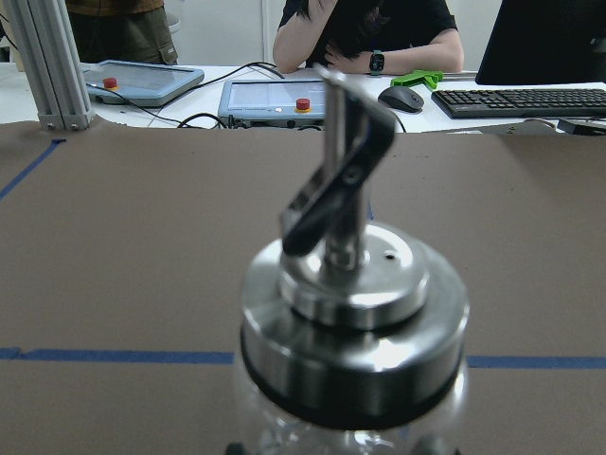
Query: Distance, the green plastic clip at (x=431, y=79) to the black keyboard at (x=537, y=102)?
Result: 26.1 centimetres
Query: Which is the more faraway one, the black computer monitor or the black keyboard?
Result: the black keyboard
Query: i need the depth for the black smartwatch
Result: 116.9 centimetres
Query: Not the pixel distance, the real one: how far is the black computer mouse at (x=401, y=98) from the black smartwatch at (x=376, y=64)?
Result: 23.1 centimetres
